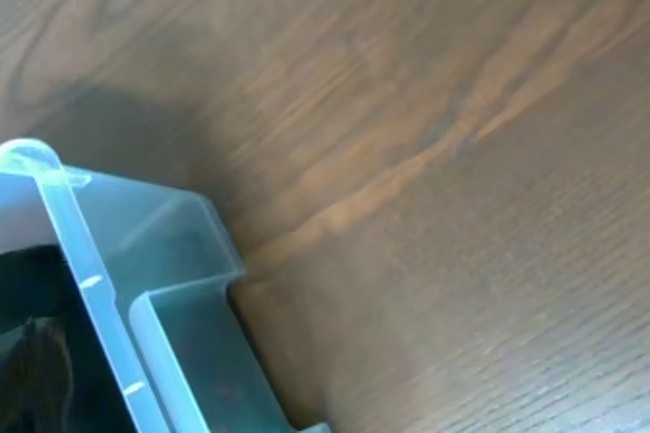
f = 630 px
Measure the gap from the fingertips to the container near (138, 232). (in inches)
The distance from the fingertips to the container near (138, 232) is 10.7 inches.

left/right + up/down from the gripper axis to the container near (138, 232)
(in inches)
The sideways and vertical offset from the gripper's axis to the container near (138, 232) is 5.1 inches left and 4.3 inches down.

